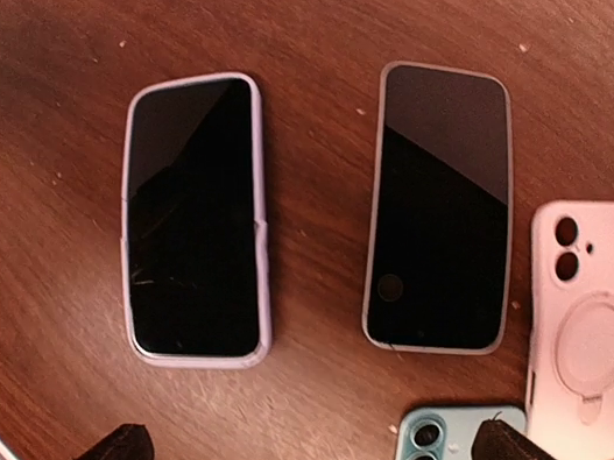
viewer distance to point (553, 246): 0.17 meters
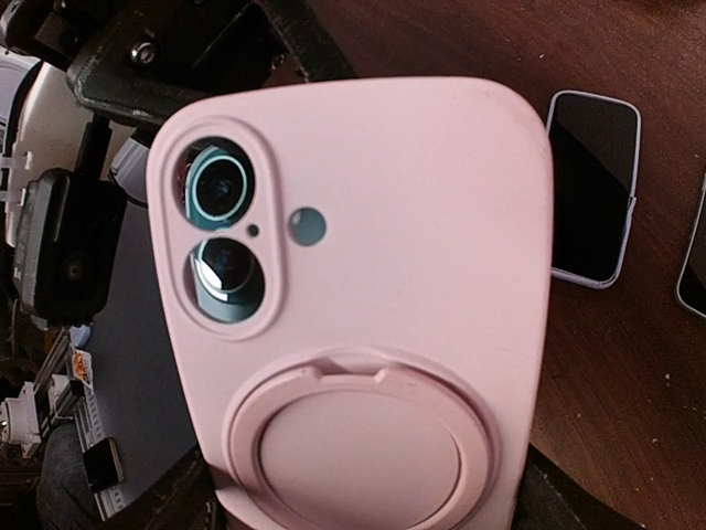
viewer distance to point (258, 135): 0.06 meters
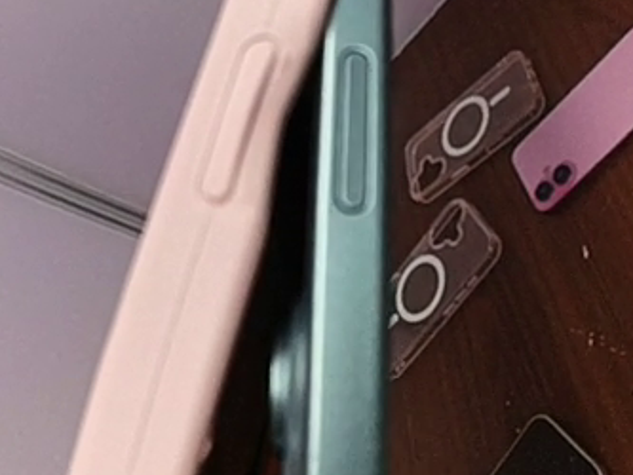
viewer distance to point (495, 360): 0.43 meters
